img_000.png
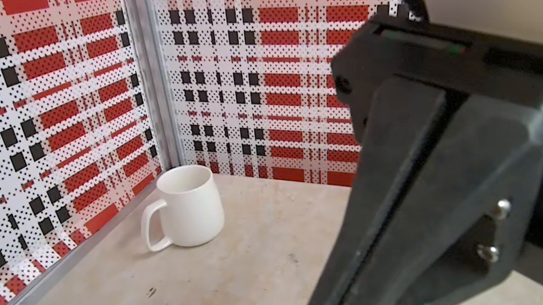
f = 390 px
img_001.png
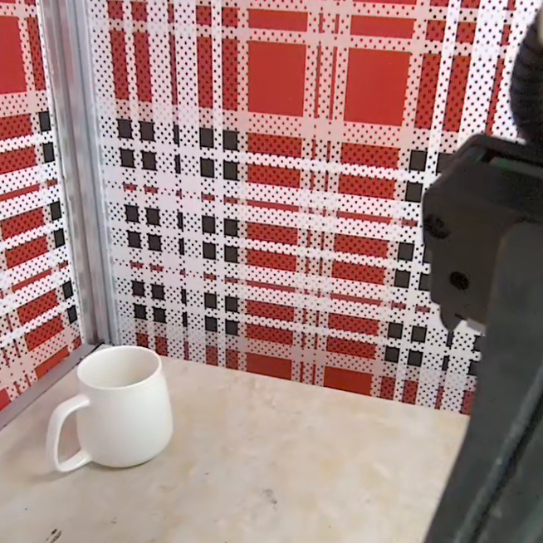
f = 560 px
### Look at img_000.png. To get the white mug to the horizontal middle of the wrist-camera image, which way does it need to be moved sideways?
right

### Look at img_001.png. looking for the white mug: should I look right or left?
left

